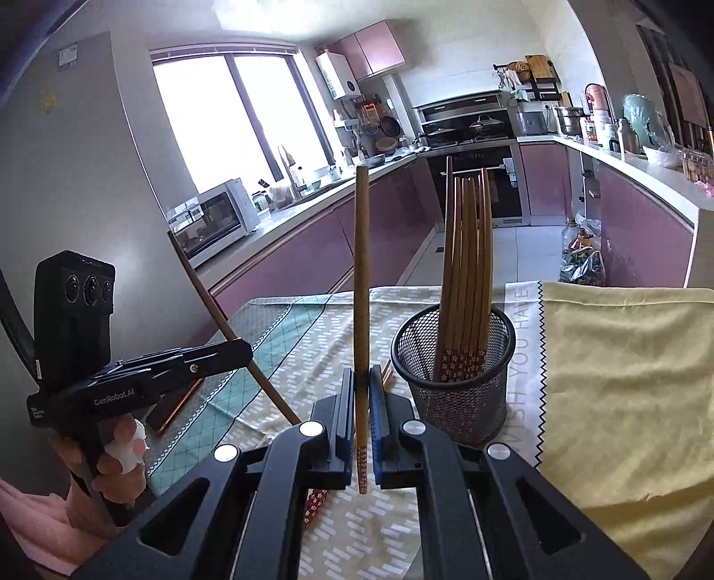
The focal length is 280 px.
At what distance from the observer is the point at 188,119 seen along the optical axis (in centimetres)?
111.2

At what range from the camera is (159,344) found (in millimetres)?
534

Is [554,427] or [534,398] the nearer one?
[554,427]

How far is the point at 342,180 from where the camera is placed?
6.022ft

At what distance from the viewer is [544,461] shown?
6.07 inches

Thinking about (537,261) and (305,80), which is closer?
(537,261)

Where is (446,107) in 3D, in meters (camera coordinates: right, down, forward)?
(0.839, -1.931, 2.003)

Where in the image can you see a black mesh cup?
[459,410]

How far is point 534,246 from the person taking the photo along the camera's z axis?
1.713 m

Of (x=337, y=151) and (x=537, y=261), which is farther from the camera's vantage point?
(x=337, y=151)

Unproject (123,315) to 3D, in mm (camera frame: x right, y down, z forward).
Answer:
(-539, 14, 458)

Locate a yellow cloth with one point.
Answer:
[625, 379]

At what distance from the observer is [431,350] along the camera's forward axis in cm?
22.2

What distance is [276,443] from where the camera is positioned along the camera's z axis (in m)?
0.070

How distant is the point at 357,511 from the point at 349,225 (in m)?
1.287

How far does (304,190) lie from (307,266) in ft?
2.873

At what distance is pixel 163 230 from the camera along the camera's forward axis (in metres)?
0.533

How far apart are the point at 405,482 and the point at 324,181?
2.093 metres

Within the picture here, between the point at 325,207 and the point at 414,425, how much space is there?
1.211 metres
